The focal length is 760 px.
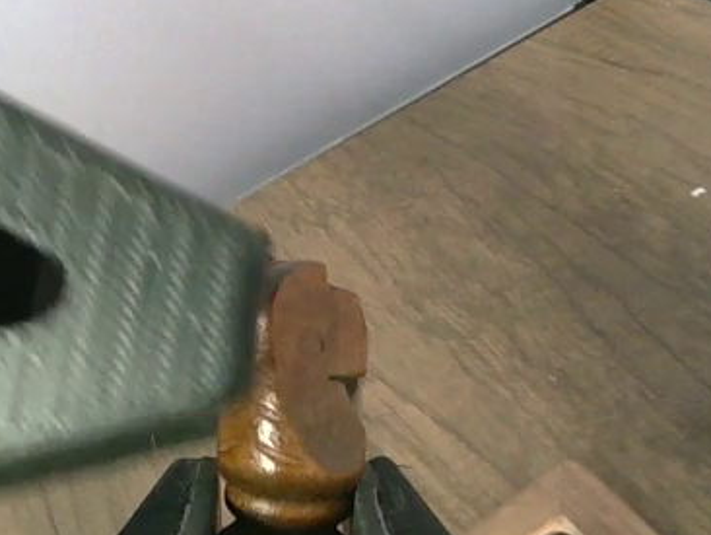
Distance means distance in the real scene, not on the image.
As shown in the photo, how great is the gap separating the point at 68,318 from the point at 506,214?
45.4cm

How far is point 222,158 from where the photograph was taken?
2.036 feet

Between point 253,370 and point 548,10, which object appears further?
point 548,10

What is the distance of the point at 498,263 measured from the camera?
1.539 ft

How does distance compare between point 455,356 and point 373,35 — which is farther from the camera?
point 373,35

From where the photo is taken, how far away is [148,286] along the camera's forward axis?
6.1 centimetres

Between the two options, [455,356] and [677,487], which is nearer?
[677,487]

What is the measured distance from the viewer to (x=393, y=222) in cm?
51.5

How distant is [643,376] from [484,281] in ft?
0.344

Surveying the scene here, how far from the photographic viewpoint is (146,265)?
61 millimetres

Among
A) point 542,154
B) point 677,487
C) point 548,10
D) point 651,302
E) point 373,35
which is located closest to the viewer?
point 677,487

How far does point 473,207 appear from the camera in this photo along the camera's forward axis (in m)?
0.508

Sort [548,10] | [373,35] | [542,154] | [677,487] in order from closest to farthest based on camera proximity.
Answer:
[677,487] → [542,154] → [373,35] → [548,10]

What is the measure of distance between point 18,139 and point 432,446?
13.97 inches

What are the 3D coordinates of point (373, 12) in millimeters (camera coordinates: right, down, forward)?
(15, -211, 622)

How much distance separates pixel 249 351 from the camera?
6.2 centimetres

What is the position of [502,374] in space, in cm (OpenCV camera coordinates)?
(7.7, 5.6, 41.6)

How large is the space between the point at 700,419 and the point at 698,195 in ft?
0.506

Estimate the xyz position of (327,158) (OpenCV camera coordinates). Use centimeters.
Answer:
(-2.2, -8.4, 58.4)

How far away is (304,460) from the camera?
0.078 m

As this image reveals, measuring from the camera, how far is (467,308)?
0.452 m
